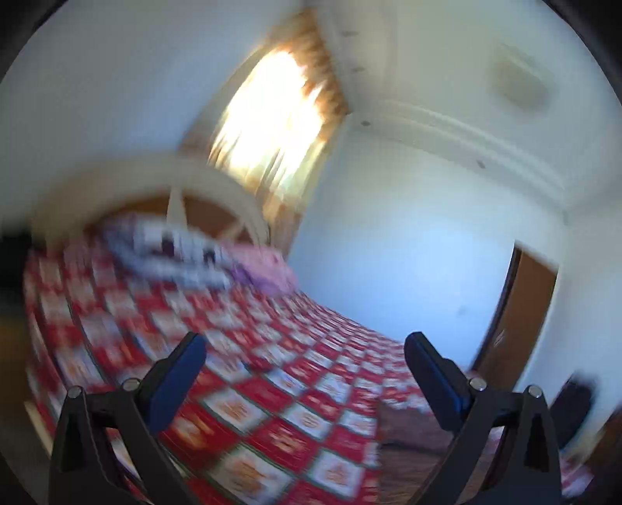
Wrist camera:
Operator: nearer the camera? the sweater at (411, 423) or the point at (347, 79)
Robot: sweater at (411, 423)
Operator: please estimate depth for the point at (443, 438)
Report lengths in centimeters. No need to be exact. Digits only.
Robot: 41
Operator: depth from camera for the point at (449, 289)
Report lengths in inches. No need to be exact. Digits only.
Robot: 90
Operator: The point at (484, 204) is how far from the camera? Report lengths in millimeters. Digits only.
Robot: 2225
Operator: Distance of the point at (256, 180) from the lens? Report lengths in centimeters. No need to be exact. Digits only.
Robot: 161
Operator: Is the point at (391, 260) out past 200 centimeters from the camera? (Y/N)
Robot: Y
